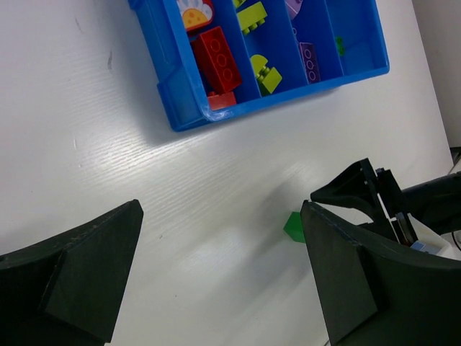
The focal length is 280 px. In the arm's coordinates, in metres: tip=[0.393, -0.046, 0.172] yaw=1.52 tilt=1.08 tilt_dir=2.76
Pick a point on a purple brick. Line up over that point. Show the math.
Purple brick: at (307, 52)
Spot straight below the gripper: (141, 207)
Error right in the image ≈ 0.225 m
Error up in the image ≈ 0.222 m
Image right, in the arm's axes = (cos(yaw), sin(yaw)) = (cos(1.52), sin(1.52)) = (0.051, 0.999)
Image up, in the arm's axes = (-sin(yaw), cos(yaw)) = (-0.999, 0.051)
Move = error right · image right + error up · image up = 0.225 · (0.051, 0.999) + 0.222 · (-0.999, 0.051) = (-0.210, 0.236) m
Target = tip + move = (0.393, -0.046) + (-0.210, 0.236) = (0.183, 0.190) m
Distance to move = √((-0.210)² + 0.236²) = 0.316 m
Lined up already (within 0.02 m)? 0.316 ≥ 0.02, so no
